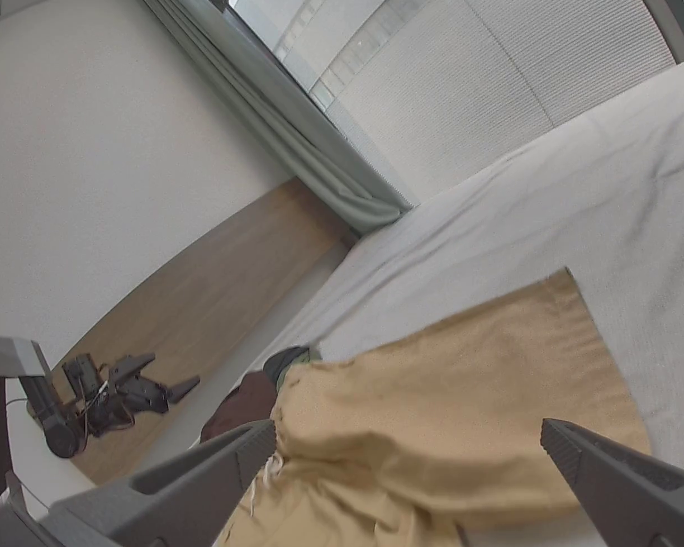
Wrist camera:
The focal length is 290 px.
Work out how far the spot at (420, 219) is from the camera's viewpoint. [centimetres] About 97.6 cm from the camera.
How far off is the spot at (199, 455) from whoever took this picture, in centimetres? I'd estimate 6.8 cm.
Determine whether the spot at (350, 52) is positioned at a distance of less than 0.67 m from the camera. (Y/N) N.
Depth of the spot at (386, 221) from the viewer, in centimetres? Roughly 128.9 cm.
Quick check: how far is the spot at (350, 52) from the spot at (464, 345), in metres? Around 1.338 m, point to point.
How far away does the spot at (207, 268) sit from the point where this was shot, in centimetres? It's roughly 109.1 cm from the lens.
